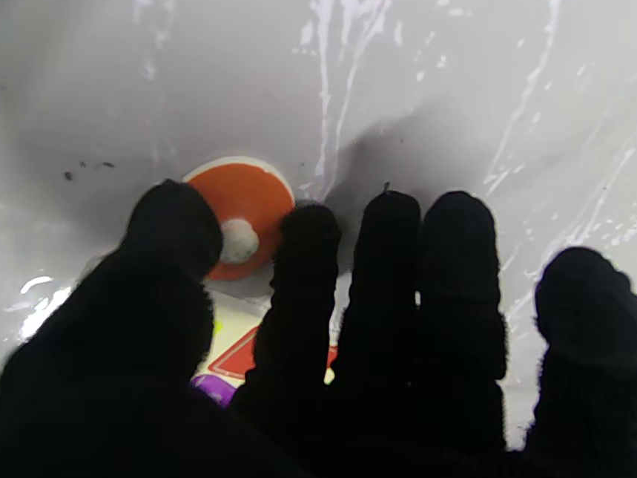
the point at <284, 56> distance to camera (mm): 95
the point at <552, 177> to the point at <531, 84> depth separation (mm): 23
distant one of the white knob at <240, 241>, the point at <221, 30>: white knob at <240, 241>
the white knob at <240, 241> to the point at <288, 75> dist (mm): 48
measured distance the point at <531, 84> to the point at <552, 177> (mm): 36
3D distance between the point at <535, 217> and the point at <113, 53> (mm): 135
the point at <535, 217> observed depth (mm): 139
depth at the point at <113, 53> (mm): 92
